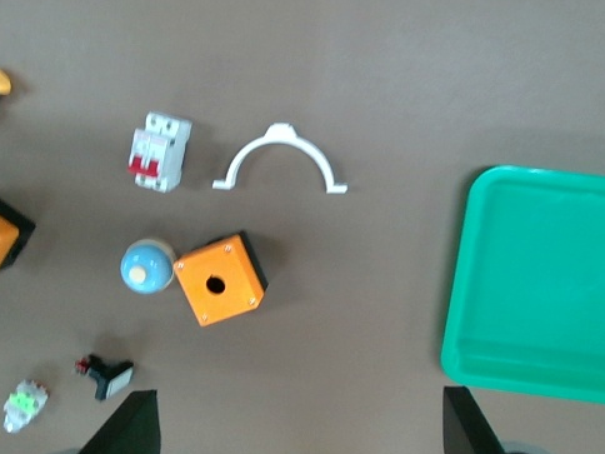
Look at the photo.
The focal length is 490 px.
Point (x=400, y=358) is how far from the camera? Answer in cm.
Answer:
59.9cm
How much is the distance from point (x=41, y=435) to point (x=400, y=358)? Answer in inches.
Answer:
20.0in
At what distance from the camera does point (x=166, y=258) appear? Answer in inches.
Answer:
23.0in
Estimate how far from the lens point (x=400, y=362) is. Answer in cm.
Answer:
60.0cm
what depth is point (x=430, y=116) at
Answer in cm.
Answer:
52.7cm
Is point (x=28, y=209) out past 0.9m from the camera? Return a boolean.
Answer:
false
